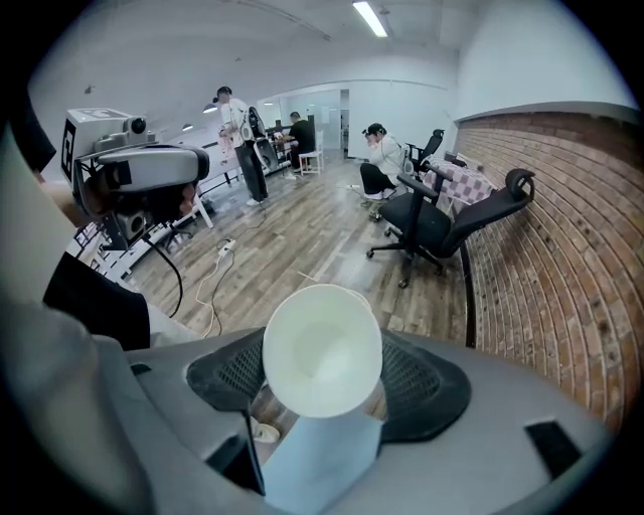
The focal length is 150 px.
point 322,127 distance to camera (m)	3.91
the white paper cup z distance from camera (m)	0.08
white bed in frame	No.
